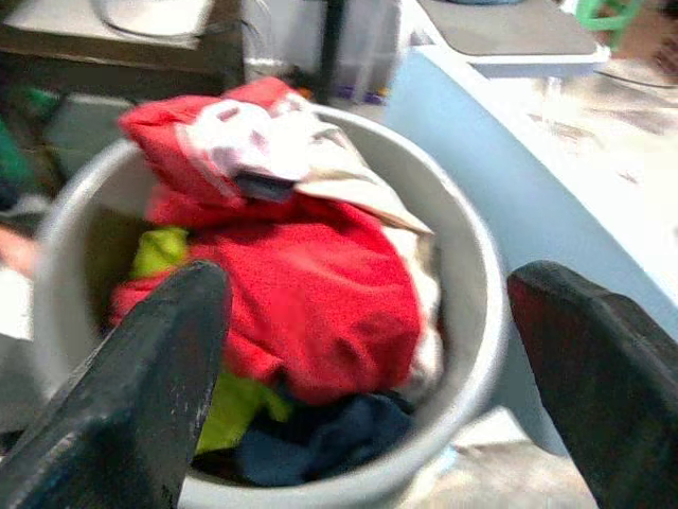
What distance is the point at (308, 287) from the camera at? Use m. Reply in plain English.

The z-distance from the camera to the point at (308, 287) is 0.287 m.

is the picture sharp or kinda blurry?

kinda blurry

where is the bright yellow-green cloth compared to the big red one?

partly underneath it

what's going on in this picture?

two dark gripper fingers reach toward a round, light grey tub filled with a pile of red, white, yellow-green and dark blue cloth items.

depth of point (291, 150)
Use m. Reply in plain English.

Point (291, 150) lies at roughly 0.312 m from the camera.

